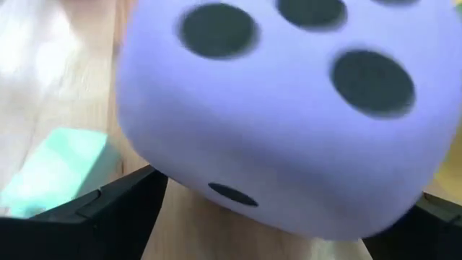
The gap from the gripper tips to the green block @ (x=71, y=165) is around 88 millimeters.
